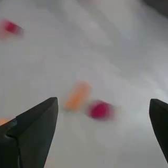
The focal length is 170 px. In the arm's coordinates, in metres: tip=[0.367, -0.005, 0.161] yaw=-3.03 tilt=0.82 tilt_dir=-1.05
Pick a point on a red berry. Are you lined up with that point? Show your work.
Red berry: pixel (99, 110)
Going straight down, the gripper lands at: (139, 125)
Error right in the picture ≈ -0.053 m
Error up in the picture ≈ 0.022 m
Picture right, in the arm's axes = (cos(yaw), sin(yaw)) = (cos(-3.03), sin(-3.03)) = (-0.994, -0.111)
Picture up, in the arm's axes = (-sin(yaw), cos(yaw)) = (0.111, -0.994)
Move = error right · picture right + error up · picture up = -0.053 · (-0.994, -0.111) + 0.022 · (0.111, -0.994) = (0.055, -0.016) m
New position = tip + move = (0.367, -0.005) + (0.055, -0.016) = (0.422, -0.021) m
Length of the move = √(0.055² + (-0.016)²) = 0.057 m
Lined up (within 0.02 m)? 0.057 ≥ 0.02, so no
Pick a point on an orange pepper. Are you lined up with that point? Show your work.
Orange pepper: pixel (77, 95)
Going straight down, the gripper lands at: (139, 125)
Error right in the picture ≈ -0.102 m
Error up in the picture ≈ 0.053 m
Picture right, in the arm's axes = (cos(yaw), sin(yaw)) = (cos(-3.03), sin(-3.03)) = (-0.994, -0.111)
Picture up, in the arm's axes = (-sin(yaw), cos(yaw)) = (0.111, -0.994)
Move = error right · picture right + error up · picture up = -0.102 · (-0.994, -0.111) + 0.053 · (0.111, -0.994) = (0.107, -0.041) m
New position = tip + move = (0.367, -0.005) + (0.107, -0.041) = (0.474, -0.046) m
Length of the move = √(0.107² + (-0.041)²) = 0.115 m
Lined up (within 0.02 m)? 0.115 ≥ 0.02, so no
